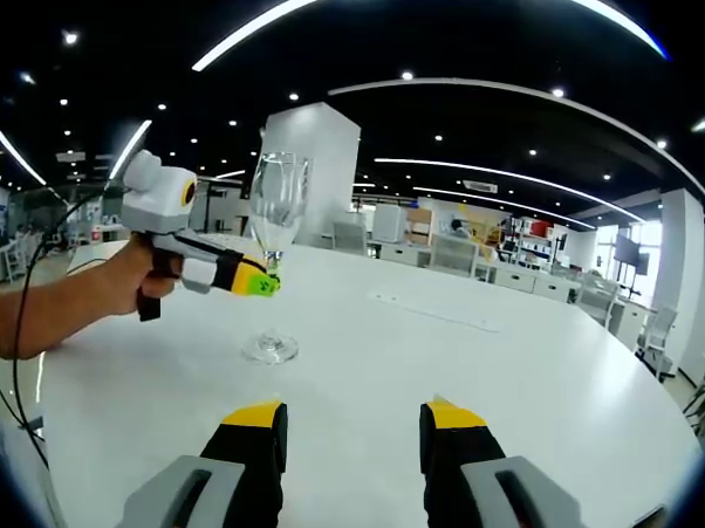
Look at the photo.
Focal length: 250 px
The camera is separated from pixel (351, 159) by 11 feet.
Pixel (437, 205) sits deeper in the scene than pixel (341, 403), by 16 feet.
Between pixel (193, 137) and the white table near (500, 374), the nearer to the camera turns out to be the white table near (500, 374).
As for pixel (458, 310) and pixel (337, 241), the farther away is pixel (337, 241).
